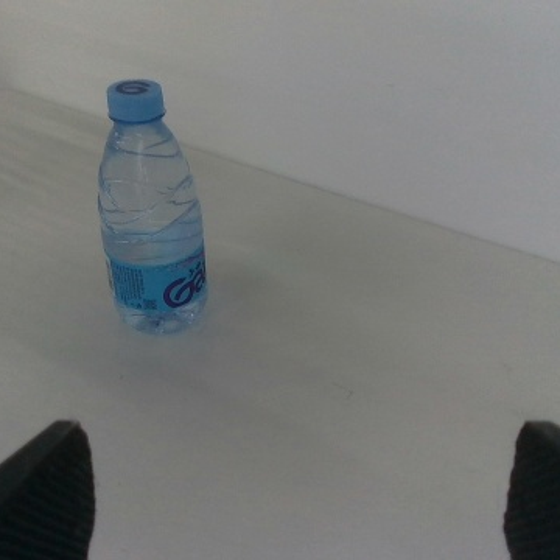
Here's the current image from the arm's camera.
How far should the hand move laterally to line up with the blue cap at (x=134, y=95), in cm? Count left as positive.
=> 8.1
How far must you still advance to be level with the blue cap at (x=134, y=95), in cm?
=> 29.9
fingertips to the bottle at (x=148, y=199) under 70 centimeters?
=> Yes
